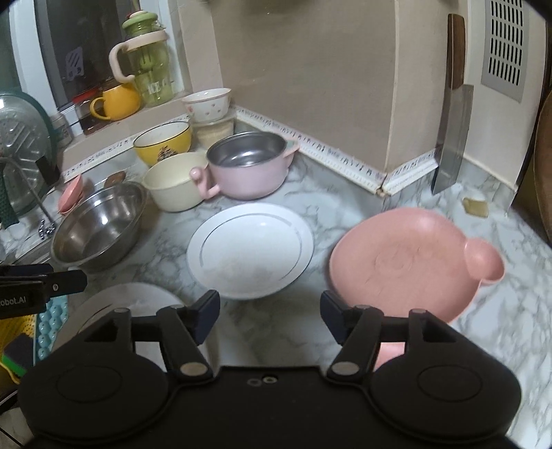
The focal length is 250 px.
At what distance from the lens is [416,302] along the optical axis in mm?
239

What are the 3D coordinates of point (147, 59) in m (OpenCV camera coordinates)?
(-0.285, -0.403, 0.440)

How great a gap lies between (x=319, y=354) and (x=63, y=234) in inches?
16.74

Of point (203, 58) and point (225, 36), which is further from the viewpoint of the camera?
point (203, 58)

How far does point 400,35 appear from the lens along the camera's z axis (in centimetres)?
17.3

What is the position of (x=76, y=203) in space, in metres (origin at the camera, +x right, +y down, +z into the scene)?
(-0.414, -0.064, 0.426)

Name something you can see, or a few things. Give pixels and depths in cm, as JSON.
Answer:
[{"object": "small ear-shaped lobe", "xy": [484, 261], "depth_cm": 24.1}, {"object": "pink plate", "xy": [389, 352], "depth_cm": 19.1}, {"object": "white plate", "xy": [249, 250], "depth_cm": 32.1}]

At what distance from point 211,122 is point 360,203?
0.360 metres

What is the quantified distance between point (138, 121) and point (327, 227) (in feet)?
1.622

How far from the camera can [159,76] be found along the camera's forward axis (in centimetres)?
48.5

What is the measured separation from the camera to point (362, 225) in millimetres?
292

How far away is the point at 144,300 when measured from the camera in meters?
0.258

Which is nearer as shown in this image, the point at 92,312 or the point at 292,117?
the point at 92,312

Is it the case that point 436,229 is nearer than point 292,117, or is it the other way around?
point 436,229

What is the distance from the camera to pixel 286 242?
1.051 ft

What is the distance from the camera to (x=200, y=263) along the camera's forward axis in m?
0.304

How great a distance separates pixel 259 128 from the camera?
0.478 metres

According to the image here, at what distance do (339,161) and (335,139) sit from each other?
32 mm
